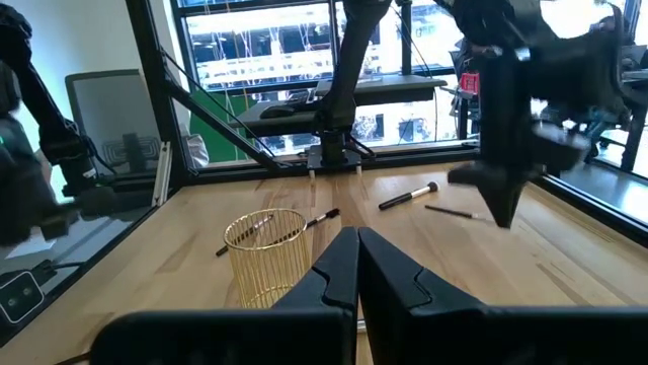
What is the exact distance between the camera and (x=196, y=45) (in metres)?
3.177

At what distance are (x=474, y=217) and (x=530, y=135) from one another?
16.9cm

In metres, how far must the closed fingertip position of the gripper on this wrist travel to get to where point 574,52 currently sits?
0.331

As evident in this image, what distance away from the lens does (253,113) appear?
4.252 ft

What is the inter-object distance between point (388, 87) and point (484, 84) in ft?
2.639

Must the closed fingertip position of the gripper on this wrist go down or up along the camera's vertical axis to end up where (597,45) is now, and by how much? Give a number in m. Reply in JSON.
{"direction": "up", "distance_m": 0.146}

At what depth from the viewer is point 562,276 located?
1.185 feet

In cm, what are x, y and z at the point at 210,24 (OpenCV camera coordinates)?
(-115.7, -151.1, 310.4)

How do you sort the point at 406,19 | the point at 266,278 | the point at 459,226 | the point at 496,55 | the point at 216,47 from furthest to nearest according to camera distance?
1. the point at 216,47
2. the point at 406,19
3. the point at 459,226
4. the point at 496,55
5. the point at 266,278

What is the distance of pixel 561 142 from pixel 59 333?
0.577 m

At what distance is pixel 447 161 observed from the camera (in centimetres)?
76.8

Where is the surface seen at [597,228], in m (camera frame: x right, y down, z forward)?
(0.364, 0.061, 0.445)

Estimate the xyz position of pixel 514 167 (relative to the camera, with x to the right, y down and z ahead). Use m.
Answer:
(0.219, -0.019, 0.390)

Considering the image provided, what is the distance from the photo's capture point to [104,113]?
1.670m

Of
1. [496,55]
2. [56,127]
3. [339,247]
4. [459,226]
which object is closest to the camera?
[339,247]

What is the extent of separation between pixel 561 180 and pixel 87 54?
3102mm

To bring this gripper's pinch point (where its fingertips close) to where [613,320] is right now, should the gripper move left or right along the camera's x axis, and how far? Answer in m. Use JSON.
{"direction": "right", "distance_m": 0.020}

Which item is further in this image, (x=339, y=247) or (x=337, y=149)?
(x=337, y=149)

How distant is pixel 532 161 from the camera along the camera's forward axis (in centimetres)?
38.9

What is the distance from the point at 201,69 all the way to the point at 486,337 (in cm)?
367.7

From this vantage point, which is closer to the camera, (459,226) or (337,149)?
(459,226)

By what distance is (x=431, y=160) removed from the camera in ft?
2.530

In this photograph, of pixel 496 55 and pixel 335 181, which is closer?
pixel 496 55

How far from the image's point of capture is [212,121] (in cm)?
71.7

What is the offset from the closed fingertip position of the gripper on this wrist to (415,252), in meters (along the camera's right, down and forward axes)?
(0.099, 0.072, 0.320)

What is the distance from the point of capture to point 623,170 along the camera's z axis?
2756mm

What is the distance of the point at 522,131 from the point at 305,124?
888 millimetres
